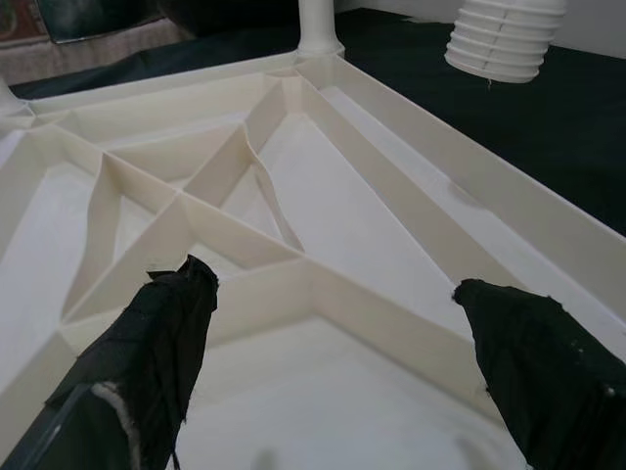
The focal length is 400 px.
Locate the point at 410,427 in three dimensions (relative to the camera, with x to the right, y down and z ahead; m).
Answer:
(0.034, 0.066, 0.136)

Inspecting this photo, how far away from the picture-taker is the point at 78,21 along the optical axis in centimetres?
83.2

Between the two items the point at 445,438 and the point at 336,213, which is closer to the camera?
the point at 445,438

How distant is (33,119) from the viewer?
358mm

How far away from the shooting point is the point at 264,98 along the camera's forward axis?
1.097ft

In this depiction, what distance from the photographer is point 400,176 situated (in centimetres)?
23.6

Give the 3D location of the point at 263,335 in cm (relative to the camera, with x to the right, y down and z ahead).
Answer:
(-2.1, 4.3, 17.2)

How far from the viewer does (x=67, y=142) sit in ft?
1.057

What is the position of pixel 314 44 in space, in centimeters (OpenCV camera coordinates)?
(0.2, -20.8, 42.8)

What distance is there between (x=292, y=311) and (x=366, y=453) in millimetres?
67

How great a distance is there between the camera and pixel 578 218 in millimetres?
181

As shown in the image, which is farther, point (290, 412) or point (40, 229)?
point (40, 229)

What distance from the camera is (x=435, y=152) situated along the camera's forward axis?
0.892ft

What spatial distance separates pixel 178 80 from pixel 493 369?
0.417 m

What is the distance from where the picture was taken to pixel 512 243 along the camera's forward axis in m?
0.206

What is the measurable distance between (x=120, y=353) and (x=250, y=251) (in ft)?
0.475

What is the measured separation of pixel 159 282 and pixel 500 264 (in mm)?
147

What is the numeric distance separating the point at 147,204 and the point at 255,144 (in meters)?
0.093

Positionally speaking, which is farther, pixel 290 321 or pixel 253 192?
pixel 253 192

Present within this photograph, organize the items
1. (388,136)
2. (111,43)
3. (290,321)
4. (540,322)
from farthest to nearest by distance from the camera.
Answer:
(111,43)
(388,136)
(290,321)
(540,322)

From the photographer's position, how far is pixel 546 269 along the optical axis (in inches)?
7.45

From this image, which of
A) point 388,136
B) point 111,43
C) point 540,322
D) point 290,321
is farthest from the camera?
point 111,43

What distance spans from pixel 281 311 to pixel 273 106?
0.225 meters
